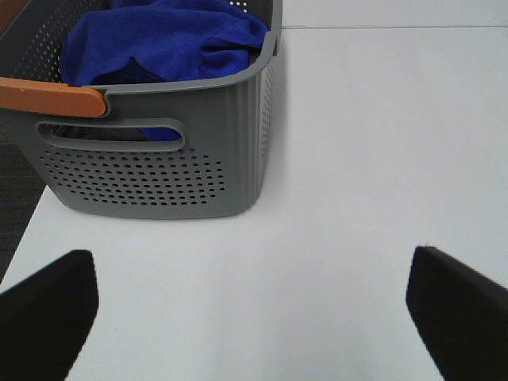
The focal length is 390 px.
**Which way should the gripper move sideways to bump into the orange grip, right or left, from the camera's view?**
Left

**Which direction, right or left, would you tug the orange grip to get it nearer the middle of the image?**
Right

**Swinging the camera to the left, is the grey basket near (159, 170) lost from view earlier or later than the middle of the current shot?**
Later

